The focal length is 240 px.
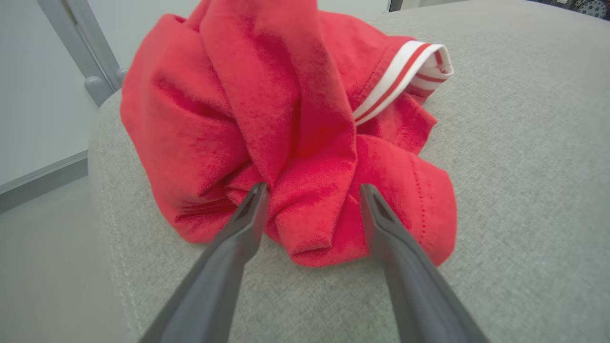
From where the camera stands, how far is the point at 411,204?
0.319 ft

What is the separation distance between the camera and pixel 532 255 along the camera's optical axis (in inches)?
4.12

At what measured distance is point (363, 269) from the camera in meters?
0.103

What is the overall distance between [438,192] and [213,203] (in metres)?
0.103

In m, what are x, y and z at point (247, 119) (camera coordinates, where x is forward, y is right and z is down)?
(0.090, -0.022, -0.020)

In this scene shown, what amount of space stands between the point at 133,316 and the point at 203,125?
105 millimetres

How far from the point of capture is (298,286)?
102 mm

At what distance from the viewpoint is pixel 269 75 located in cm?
8.9

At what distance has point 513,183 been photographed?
0.132 metres

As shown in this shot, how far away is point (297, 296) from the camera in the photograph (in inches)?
3.92

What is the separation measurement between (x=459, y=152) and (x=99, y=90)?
68.6cm

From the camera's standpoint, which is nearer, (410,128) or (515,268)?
(515,268)

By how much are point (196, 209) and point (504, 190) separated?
0.165 m

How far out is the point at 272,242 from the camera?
0.114 meters

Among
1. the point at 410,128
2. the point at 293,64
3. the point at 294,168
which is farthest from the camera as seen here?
the point at 410,128

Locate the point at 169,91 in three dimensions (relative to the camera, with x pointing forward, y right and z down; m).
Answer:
(0.092, -0.054, -0.032)

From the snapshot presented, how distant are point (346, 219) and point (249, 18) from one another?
89mm

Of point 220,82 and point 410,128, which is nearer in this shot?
point 220,82

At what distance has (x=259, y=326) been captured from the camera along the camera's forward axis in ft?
0.315

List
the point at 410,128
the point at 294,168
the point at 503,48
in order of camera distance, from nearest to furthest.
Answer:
the point at 294,168 → the point at 410,128 → the point at 503,48

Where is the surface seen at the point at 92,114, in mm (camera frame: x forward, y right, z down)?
(531, -497, -134)

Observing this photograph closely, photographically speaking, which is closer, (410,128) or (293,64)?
(293,64)

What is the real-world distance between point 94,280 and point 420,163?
1.972ft
